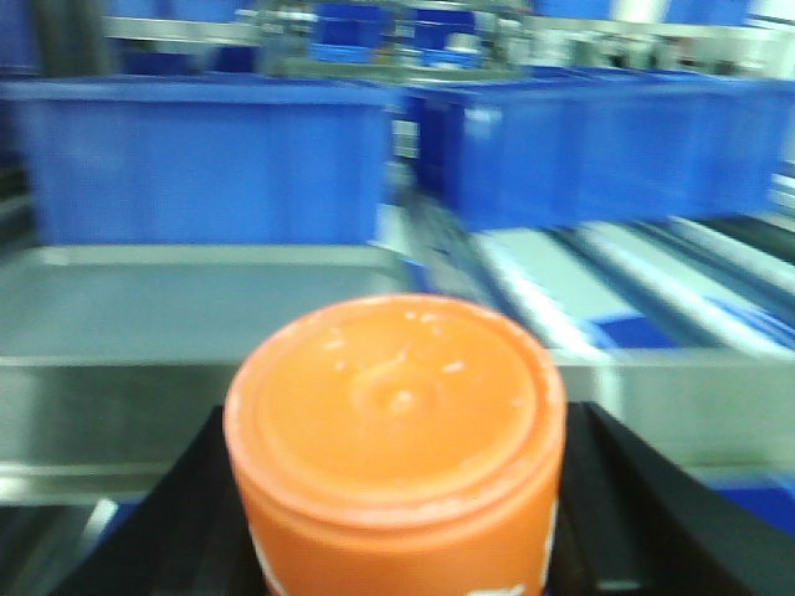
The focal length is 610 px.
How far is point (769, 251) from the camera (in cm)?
75.6
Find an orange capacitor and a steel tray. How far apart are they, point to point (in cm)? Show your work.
Orange capacitor: at (396, 436), depth: about 7.9 cm
Steel tray: at (186, 311), depth: about 48.8 cm
Difference across the image: about 16.6 cm
Depth difference = 48.8 - 7.9 = 40.9 cm
Total distance = sqrt(difference across the image^2 + depth difference^2) = sqrt(16.6^2 + 40.9^2) = 44.1 cm
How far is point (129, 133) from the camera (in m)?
0.552
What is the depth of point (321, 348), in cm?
9.4
